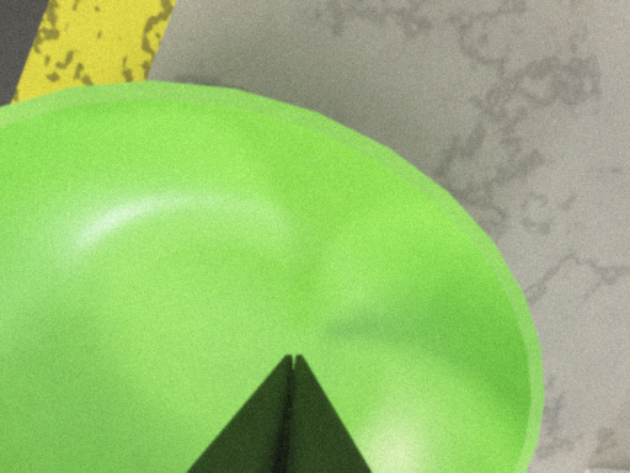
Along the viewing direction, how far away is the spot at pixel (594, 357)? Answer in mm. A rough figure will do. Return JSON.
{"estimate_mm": 151}
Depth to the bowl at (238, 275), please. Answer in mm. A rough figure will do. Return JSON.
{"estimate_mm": 136}
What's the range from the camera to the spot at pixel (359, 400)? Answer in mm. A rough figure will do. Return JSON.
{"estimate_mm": 152}
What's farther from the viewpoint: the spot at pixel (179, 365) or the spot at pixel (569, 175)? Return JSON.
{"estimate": "spot at pixel (179, 365)"}
